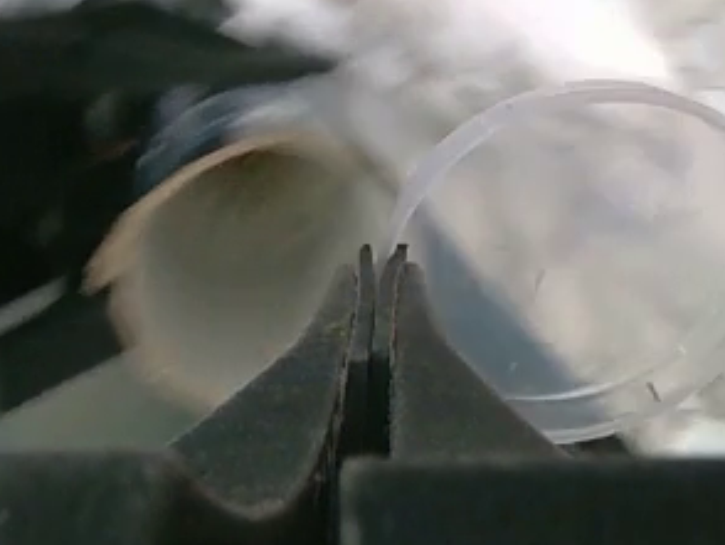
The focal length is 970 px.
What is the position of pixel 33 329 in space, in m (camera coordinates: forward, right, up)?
(0.296, -0.097, -0.016)

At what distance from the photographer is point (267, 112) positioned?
0.272 meters

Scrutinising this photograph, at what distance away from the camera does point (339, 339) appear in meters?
0.110

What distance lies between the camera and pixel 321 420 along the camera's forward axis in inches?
3.48

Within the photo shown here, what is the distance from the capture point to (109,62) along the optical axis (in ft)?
0.935

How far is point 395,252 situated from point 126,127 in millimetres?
201

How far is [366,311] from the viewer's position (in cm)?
12.1

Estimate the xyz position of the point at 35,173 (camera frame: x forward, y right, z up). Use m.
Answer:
(0.299, -0.099, 0.031)

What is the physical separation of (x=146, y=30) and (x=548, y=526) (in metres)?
0.292

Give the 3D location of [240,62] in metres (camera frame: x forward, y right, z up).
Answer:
(0.301, -0.038, 0.066)

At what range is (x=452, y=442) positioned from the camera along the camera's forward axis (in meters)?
0.082

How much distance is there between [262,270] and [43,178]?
0.314 feet

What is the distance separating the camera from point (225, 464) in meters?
0.078

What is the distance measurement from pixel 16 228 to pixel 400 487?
0.284 m

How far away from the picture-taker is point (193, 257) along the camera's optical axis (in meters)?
0.243

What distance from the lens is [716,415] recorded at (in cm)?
40.9
